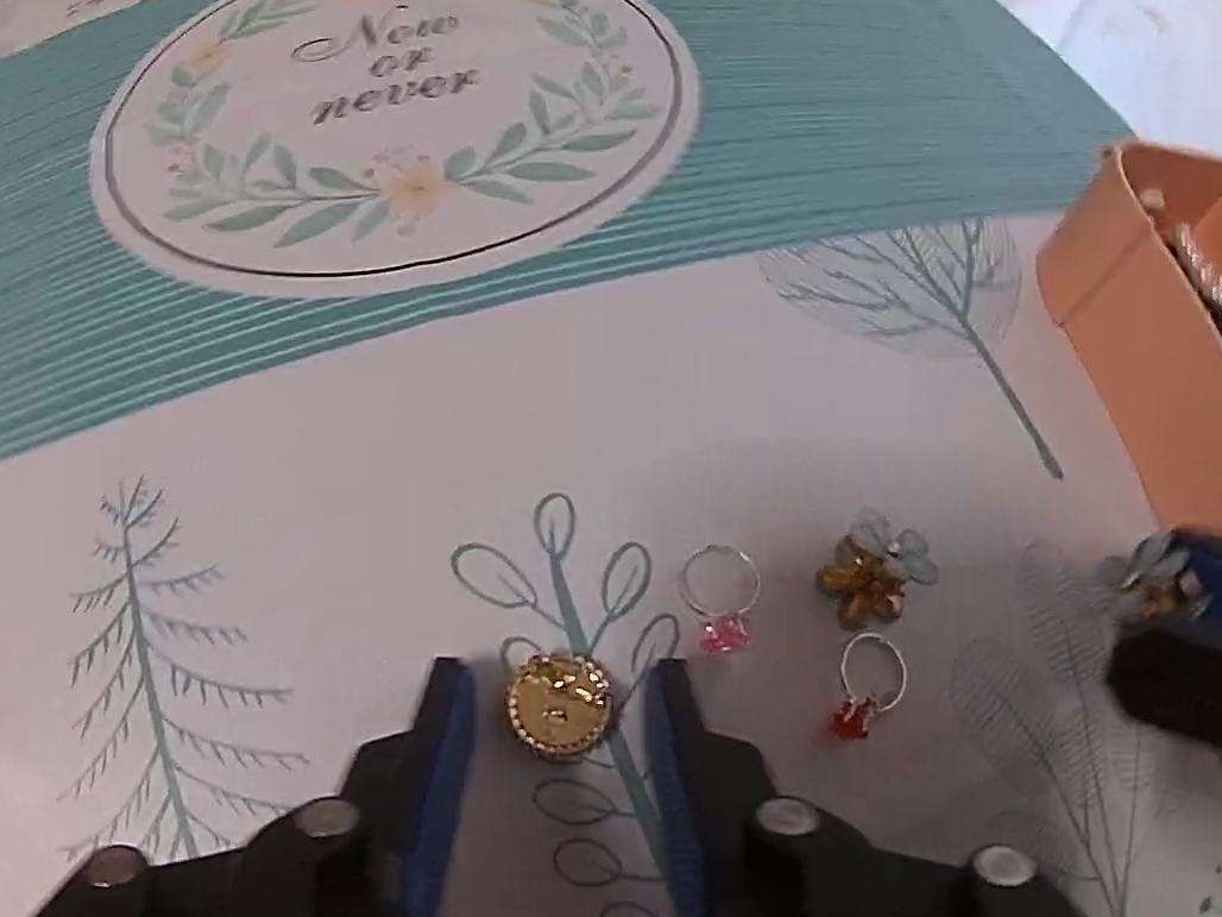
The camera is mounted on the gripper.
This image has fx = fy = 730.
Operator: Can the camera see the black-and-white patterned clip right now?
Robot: no
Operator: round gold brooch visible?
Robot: yes
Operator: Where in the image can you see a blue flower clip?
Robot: x=879, y=569
